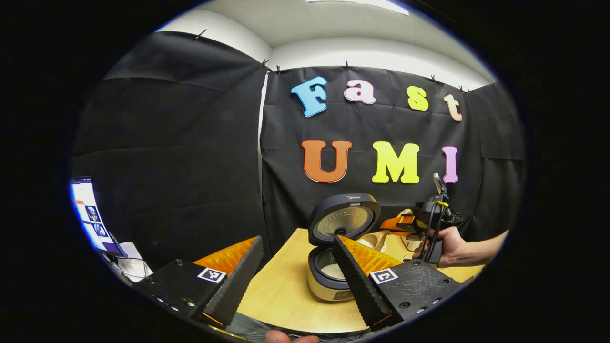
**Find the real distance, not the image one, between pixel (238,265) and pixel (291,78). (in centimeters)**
They're about 123.1 centimeters apart.

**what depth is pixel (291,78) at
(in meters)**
0.936 meters.

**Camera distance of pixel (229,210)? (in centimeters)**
I'd estimate 78.9 centimeters.

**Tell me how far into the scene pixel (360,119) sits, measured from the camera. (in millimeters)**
I'd estimate 885 millimeters.

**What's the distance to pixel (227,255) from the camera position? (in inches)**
The depth is 3.7 inches.

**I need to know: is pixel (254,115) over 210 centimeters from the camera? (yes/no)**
no

